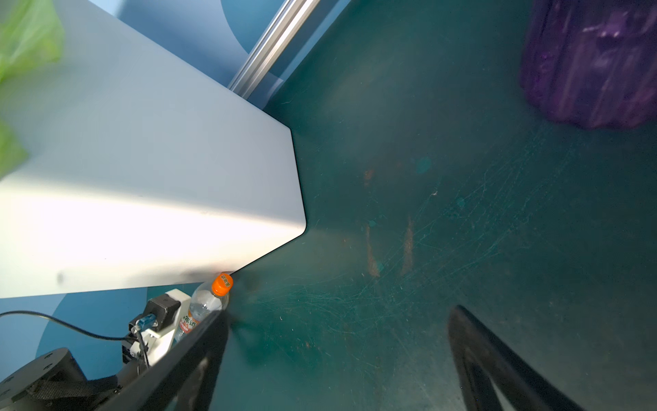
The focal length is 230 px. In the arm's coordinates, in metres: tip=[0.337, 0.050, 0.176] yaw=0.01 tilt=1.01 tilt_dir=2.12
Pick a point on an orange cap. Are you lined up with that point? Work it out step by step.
Orange cap: at (222, 284)
Going straight down, the gripper lands at: (440, 297)
Error right in the image ≈ -0.339 m
Error up in the image ≈ 0.009 m
Image right, in the arm's axes = (cos(yaw), sin(yaw)) = (cos(0.01), sin(0.01)) = (1.000, 0.010)
Image up, in the arm's axes = (-sin(yaw), cos(yaw)) = (-0.010, 1.000)
Move = error right × image right + error up × image up = -0.339 × (1.000, 0.010) + 0.009 × (-0.010, 1.000) = (-0.339, 0.006) m
Target = tip + move = (0.337, 0.050) + (-0.339, 0.006) = (-0.002, 0.056) m
Length of the move = √((-0.339)² + 0.006²) = 0.339 m
Lined up (within 0.02 m)? 0.339 ≥ 0.02, so no
